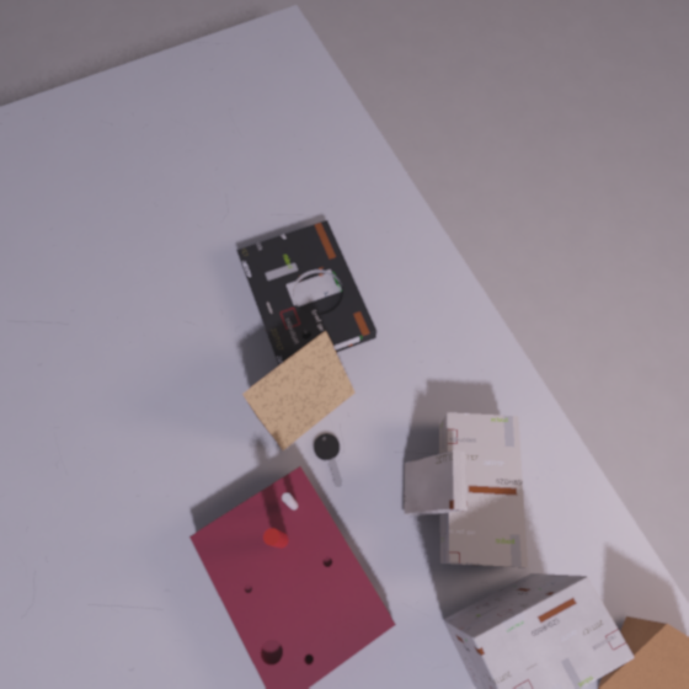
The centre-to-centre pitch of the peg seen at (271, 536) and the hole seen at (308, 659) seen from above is 93 millimeters.
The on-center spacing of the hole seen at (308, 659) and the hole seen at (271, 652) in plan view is 30 millimeters.
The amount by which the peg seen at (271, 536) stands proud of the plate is 65 millimeters.
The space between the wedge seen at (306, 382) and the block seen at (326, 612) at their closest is 26 millimeters.
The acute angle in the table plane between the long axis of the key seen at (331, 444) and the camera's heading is 8 degrees.
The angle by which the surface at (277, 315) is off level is 0 degrees.
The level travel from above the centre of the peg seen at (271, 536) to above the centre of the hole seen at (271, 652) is 84 millimeters.
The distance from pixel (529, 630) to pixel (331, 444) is 233 millimeters.
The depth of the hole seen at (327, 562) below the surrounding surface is 5 millimeters.
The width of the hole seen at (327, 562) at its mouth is 8 millimeters.
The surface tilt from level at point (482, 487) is 0 degrees.
